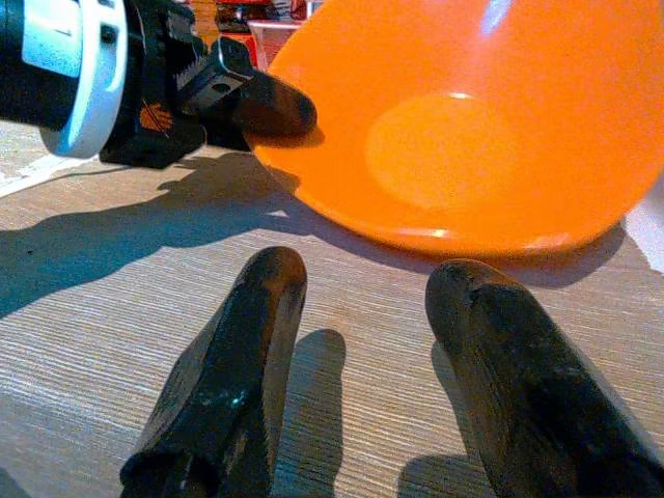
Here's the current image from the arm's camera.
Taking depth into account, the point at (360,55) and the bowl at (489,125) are 85 mm apart.
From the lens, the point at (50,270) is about 168 mm away.
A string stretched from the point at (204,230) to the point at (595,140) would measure 181 mm.
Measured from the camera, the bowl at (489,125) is 228 mm away.
